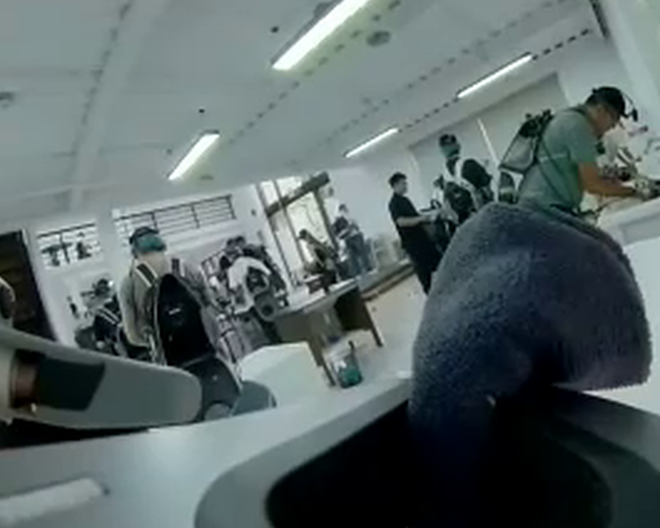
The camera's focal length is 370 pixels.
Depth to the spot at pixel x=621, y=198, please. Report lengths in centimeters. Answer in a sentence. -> The estimated depth of the spot at pixel x=621, y=198 from the camera is 140.6 centimeters.
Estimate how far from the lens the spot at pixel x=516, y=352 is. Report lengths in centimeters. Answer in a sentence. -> In this image, the depth of the spot at pixel x=516, y=352 is roughly 7.7 centimeters.
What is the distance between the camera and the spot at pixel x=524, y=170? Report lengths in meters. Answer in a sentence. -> The z-distance from the camera to the spot at pixel x=524, y=170 is 1.681 meters.
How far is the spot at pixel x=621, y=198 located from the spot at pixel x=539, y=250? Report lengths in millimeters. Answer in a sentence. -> Taking depth into account, the spot at pixel x=621, y=198 and the spot at pixel x=539, y=250 are 1885 millimeters apart.
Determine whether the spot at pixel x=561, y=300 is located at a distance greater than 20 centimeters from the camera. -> no
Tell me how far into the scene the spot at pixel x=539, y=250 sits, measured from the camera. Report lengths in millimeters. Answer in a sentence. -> Relative to the camera, the spot at pixel x=539, y=250 sits at a depth of 81 millimeters.
